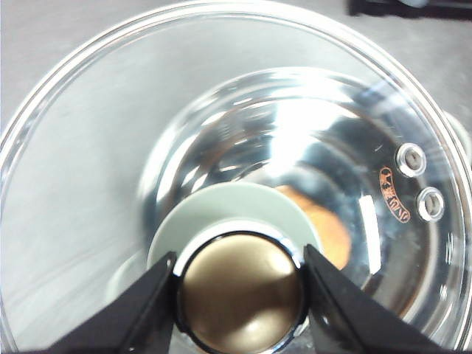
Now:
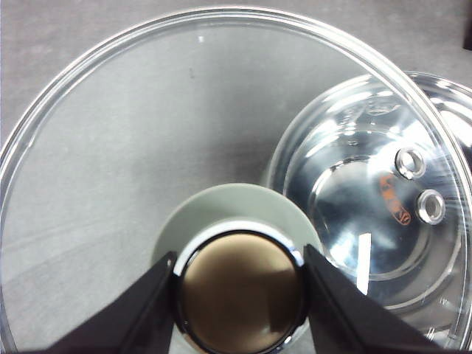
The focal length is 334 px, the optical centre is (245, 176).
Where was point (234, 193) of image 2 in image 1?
moved
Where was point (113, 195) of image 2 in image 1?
[4, 266]
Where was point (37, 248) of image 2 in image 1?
out of view
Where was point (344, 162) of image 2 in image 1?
[242, 174]
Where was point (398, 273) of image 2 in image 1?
hidden
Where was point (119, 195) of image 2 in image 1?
[11, 265]
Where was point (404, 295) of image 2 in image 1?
hidden
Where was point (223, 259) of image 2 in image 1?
moved
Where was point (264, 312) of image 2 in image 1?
on the gripper
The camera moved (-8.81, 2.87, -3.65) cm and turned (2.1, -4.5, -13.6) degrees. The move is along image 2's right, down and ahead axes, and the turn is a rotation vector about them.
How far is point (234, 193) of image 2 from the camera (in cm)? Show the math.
Match in image 1: it moved, so can't triangulate
Depth ≈ 11.1 cm
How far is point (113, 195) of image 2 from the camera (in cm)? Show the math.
Match in image 1: (4, 266)
Lens distortion: small
Corrected for the turn = (4, 266) rotated by (-2.1, 4.5, 13.6) degrees = (25, 220)
Shift in x = 25 - 113 = -88 px
Pixels from centre = 25 - 245 = -220 px
Depth = (focal length × move right - pixels from centre × move ahead) / shift = (334 × (-8.81) - (-220) × (-3.65)) / (-88) = (-2942.54 - 803) / (-88) = -3745.54 / (-88) = 42.6 cm
